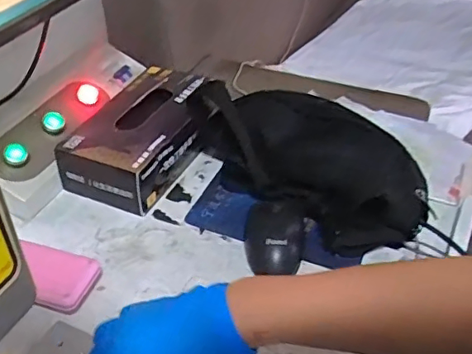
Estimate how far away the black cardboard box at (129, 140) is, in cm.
68.7
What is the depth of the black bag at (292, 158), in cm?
61.4
